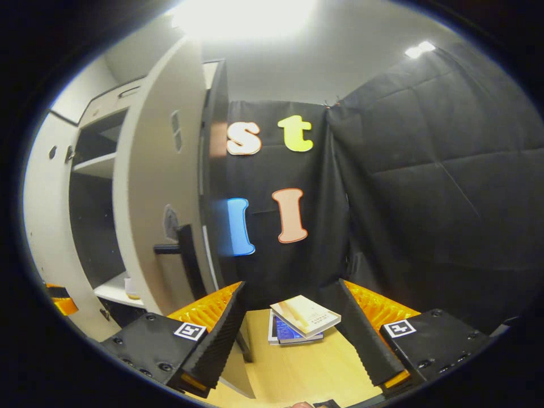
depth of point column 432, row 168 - 395 millimetres
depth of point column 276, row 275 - 819 millimetres
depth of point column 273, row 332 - 513 millimetres
